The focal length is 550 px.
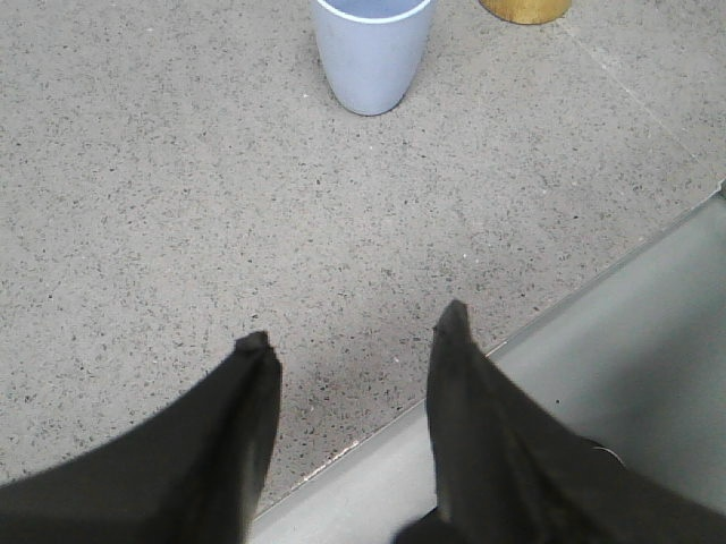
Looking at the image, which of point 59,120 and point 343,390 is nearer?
point 343,390

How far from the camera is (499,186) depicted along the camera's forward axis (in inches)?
15.23

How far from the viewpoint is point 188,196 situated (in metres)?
0.381

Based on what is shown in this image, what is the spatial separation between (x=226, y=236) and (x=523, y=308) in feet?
0.653

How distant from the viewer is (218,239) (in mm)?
369

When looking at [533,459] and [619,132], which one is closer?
[533,459]

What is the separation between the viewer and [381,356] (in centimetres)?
34.1

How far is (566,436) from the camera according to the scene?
0.268 ft

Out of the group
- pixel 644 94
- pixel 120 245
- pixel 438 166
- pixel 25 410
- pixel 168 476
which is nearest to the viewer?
pixel 168 476

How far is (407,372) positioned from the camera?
0.337m

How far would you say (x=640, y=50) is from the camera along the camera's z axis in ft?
1.424

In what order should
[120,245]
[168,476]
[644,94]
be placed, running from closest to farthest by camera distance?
1. [168,476]
2. [120,245]
3. [644,94]

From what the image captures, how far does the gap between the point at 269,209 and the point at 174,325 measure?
0.319ft

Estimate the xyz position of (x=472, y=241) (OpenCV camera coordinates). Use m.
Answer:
(0.072, -0.003, 0.371)

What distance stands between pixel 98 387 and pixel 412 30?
0.911ft

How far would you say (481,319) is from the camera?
1.150 feet

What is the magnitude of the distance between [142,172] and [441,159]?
20.9cm

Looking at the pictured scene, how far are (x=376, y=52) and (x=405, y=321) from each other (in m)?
0.164

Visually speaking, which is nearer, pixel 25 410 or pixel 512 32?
pixel 25 410

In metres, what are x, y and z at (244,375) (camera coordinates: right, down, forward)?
(-0.021, 0.023, 0.097)

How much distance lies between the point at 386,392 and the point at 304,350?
0.183ft

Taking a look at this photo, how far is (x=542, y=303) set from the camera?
1.166 ft

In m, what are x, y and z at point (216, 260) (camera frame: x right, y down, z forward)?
(-0.097, 0.009, 0.364)
